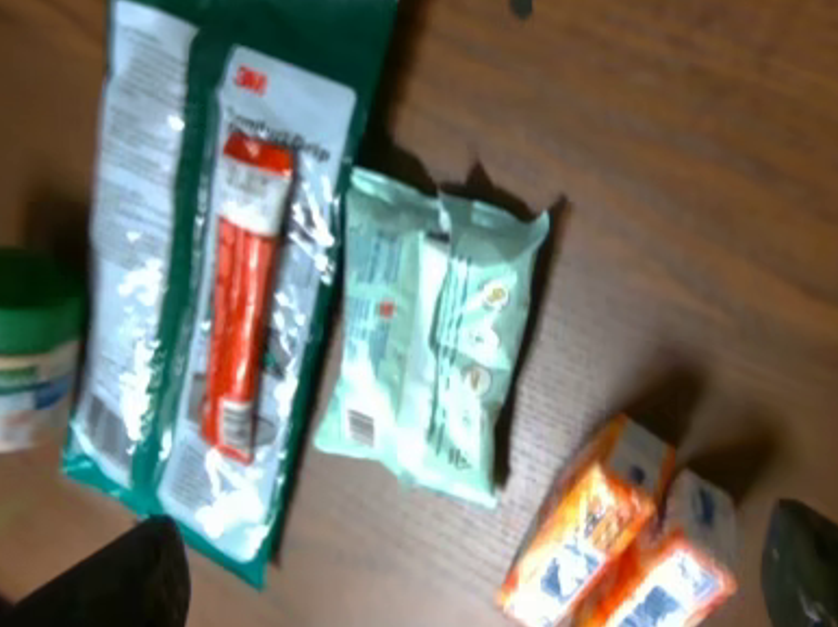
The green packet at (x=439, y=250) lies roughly 7 inches from the fingertips.
